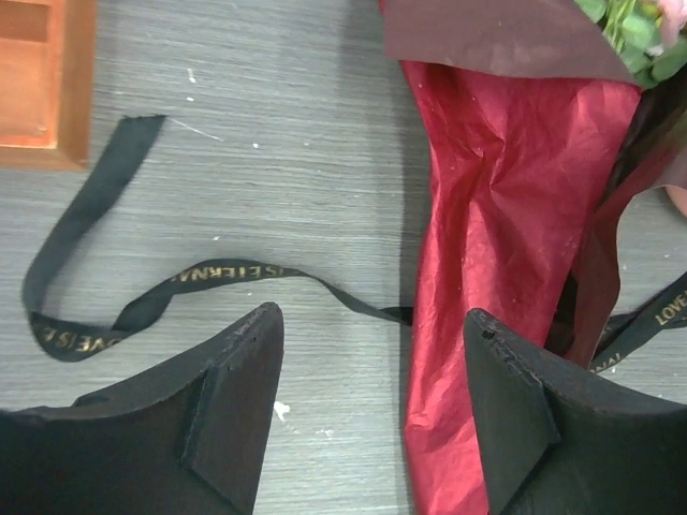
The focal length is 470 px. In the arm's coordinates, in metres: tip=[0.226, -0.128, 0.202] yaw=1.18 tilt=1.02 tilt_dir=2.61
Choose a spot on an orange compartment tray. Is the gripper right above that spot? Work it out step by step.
Orange compartment tray: pixel (8, 47)
Spot straight below the gripper: (314, 318)
Error right in the picture ≈ -0.206 m
Error up in the picture ≈ 0.176 m
Picture right, in the arm's axes = (cos(yaw), sin(yaw)) = (cos(1.18), sin(1.18)) = (0.381, 0.925)
Picture up, in the arm's axes = (-sin(yaw), cos(yaw)) = (-0.925, 0.381)
Move = error right * picture right + error up * picture up = -0.206 * (0.381, 0.925) + 0.176 * (-0.925, 0.381) = (-0.241, -0.123) m
New position = tip + move = (0.226, -0.128) + (-0.241, -0.123) = (-0.015, -0.251) m
Length of the move = sqrt((-0.241)^2 + (-0.123)^2) = 0.271 m
Lined up (within 0.02 m)? 0.271 >= 0.02, so no
